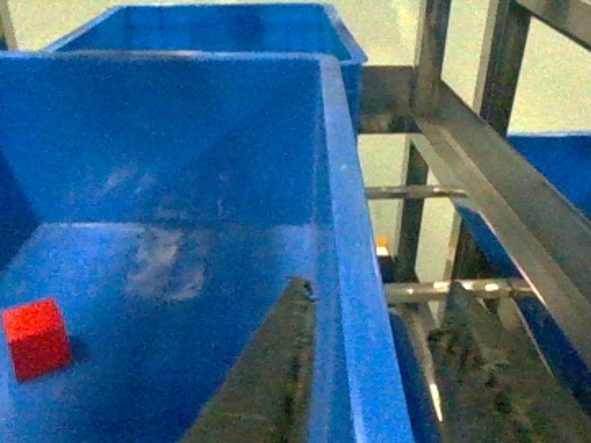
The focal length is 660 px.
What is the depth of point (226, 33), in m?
0.986
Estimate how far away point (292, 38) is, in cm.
98.7
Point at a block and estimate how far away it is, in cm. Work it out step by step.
Location: (35, 327)
Opposite edges: (28, 303), (46, 372)
Span in the image = √((46 - 28)² + (372 - 303)²) = 71 px
True span ≈ 4.9 cm
Distance = focal length · true span / span in the image = 660 · 4.9 / 71 = 45.5 cm
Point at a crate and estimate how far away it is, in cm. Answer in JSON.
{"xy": [156, 192], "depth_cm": 61.8}
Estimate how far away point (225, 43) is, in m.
1.014
